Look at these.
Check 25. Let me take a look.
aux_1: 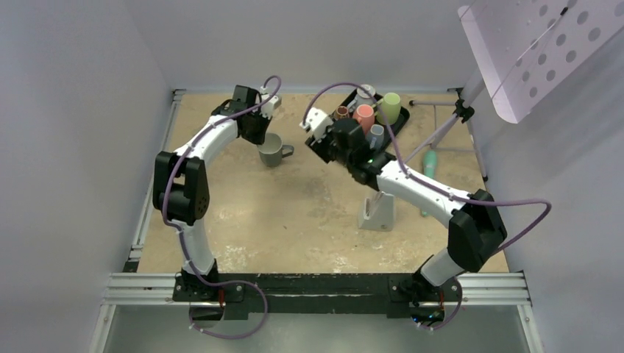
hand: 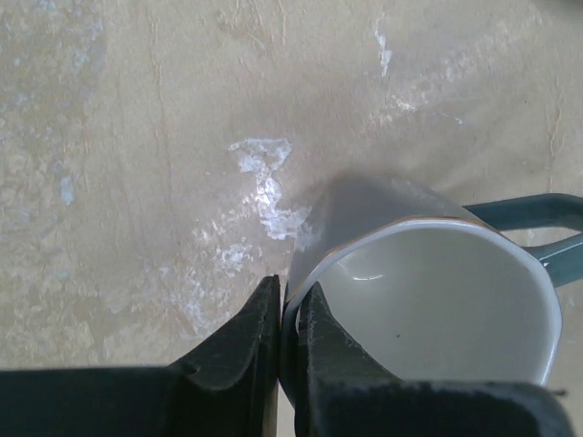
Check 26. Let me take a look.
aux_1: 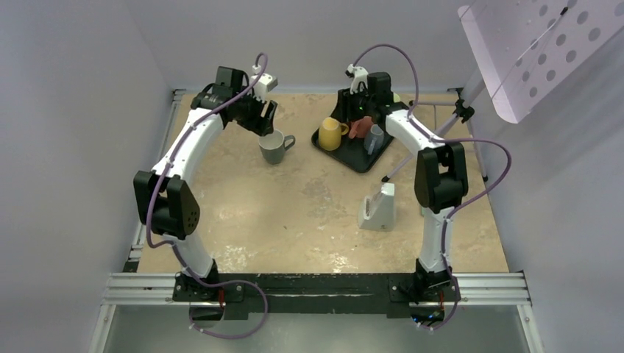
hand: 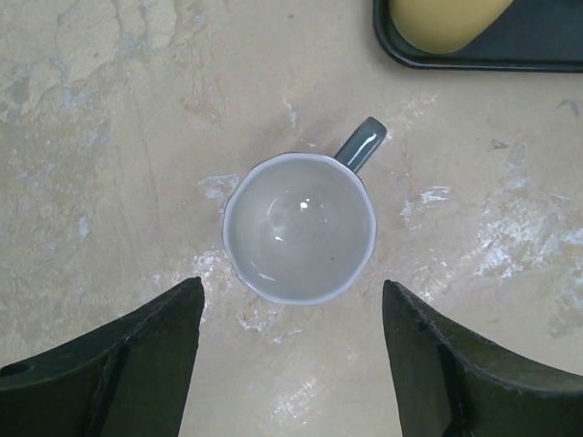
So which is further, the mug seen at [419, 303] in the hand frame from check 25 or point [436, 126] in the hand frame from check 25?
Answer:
Point [436, 126] in the hand frame from check 25
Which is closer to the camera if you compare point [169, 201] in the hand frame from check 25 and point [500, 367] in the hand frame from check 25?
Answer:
Point [500, 367] in the hand frame from check 25
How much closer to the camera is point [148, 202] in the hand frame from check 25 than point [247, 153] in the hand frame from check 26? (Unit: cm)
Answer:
9.6 cm
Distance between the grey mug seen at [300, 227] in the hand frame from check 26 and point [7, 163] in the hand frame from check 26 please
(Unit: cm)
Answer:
Roughly 24.0 cm
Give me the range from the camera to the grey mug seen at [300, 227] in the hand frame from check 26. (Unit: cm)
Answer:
Roughly 26.9 cm
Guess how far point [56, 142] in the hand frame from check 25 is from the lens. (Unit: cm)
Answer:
Roughly 23.1 cm
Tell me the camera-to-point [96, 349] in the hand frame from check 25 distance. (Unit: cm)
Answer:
Roughly 26.0 cm
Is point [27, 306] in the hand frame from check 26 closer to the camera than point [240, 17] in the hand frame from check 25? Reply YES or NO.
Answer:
NO
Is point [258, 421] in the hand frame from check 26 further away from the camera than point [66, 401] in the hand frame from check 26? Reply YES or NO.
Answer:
YES
